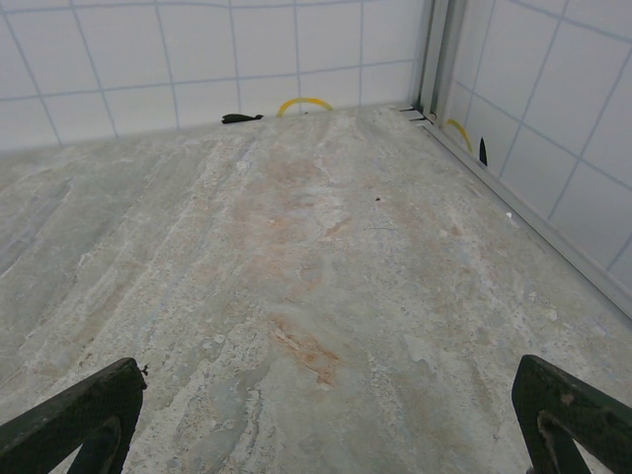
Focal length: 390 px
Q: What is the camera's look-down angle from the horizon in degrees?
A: Approx. 41 deg
